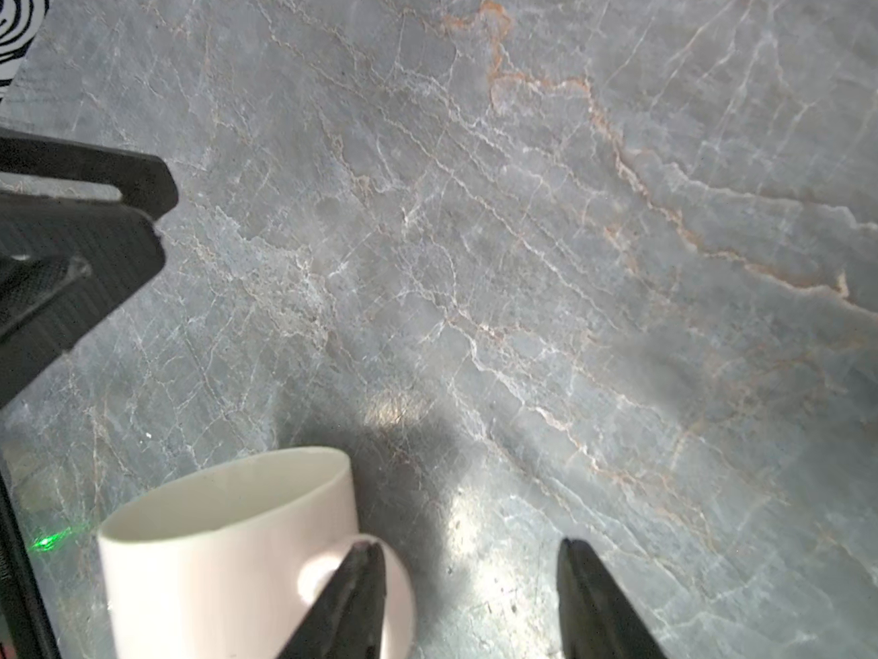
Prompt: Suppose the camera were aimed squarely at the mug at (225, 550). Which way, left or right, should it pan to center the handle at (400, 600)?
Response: right

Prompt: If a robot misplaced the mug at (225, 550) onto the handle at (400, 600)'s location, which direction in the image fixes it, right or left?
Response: left

